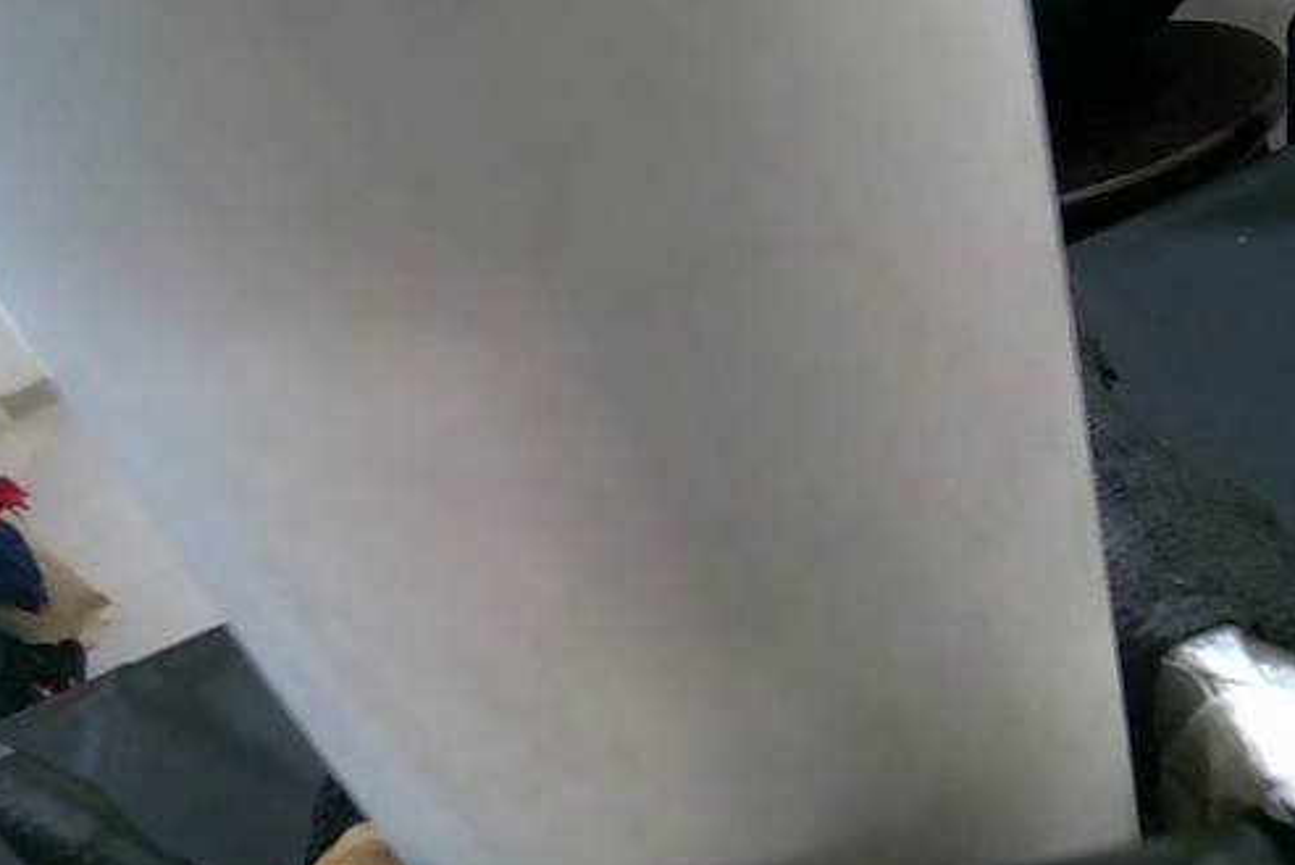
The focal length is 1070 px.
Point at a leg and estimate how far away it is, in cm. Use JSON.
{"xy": [558, 329], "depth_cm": 4.9}
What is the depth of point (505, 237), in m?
0.047
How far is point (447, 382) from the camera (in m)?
0.050
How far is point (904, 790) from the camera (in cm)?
6.5
